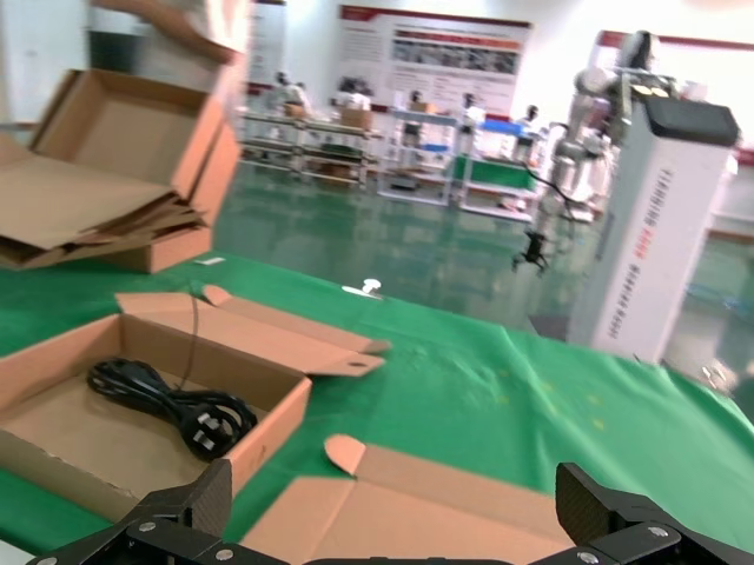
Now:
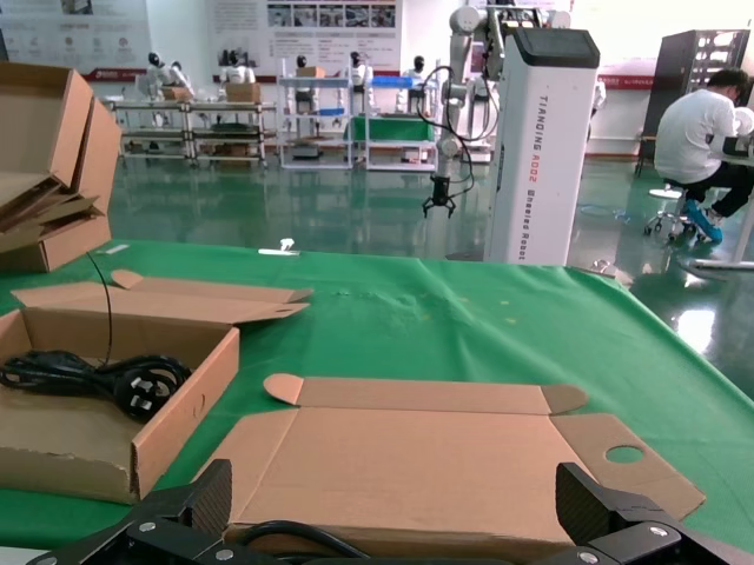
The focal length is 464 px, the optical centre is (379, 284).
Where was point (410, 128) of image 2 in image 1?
[512, 175]
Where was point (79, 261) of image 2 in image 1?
[178, 268]
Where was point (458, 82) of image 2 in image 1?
[573, 141]
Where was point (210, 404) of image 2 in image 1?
[268, 455]
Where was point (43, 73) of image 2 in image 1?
[185, 94]
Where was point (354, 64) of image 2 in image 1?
[466, 104]
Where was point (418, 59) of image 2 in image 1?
[532, 108]
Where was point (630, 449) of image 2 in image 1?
out of view
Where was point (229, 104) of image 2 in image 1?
[340, 127]
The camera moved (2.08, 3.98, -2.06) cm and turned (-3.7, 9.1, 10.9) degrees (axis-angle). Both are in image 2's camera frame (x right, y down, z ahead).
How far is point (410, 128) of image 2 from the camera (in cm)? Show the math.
Same point in image 1: (512, 175)
Lens distortion: small
With the camera's turn undone = (512, 175) rotated by (3.7, -9.1, -10.9) degrees = (412, 130)
Parallax in x = 412 - 410 = 2 px, too small to triangulate
Estimated depth: about 559.4 cm
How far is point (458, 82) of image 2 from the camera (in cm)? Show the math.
Same point in image 1: (573, 141)
Lens distortion: small
With the camera's turn undone = (573, 141) rotated by (3.7, -9.1, -10.9) degrees = (463, 88)
Parallax in y = 88 - 82 = 6 px, too small to triangulate
Estimated depth: about 210.1 cm
